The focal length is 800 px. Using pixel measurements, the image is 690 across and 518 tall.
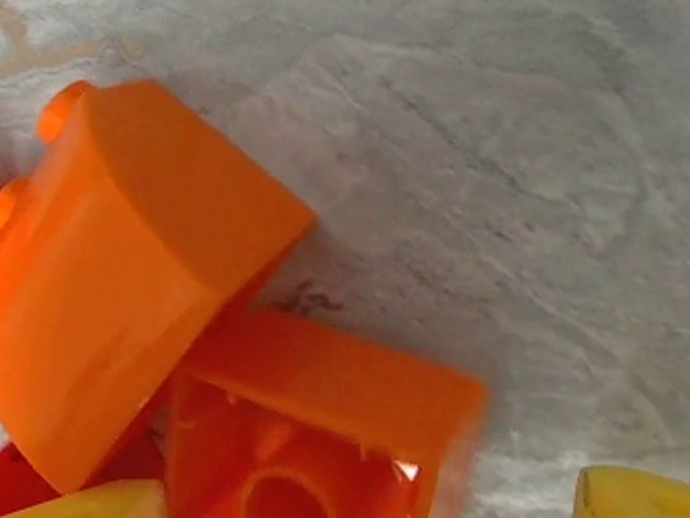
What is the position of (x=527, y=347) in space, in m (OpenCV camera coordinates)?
(0.023, 0.011, 0.103)

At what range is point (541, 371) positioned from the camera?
0.10m

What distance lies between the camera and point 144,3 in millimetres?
101

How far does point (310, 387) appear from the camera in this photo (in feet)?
0.30

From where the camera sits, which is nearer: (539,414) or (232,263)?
(232,263)

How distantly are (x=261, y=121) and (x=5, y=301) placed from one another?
0.04 meters

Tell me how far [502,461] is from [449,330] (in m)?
0.02

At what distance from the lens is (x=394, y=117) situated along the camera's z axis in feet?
0.32

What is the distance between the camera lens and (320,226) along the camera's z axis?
104 mm

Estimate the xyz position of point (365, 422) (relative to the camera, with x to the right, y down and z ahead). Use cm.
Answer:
(0.2, 1.8, 8.7)

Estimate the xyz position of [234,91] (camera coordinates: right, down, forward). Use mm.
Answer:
(-14, -22, 102)

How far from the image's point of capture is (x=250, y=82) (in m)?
0.10

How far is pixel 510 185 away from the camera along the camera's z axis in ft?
0.32

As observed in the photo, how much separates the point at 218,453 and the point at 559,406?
0.04 metres

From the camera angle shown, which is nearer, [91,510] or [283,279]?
[91,510]

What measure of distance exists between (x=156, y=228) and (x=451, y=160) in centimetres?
3.8

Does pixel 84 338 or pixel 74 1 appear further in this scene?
pixel 74 1

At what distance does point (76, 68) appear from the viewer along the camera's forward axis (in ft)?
0.35

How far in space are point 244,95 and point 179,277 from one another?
3.4cm

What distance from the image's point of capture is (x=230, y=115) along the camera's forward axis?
10.3 centimetres

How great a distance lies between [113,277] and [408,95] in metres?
0.04
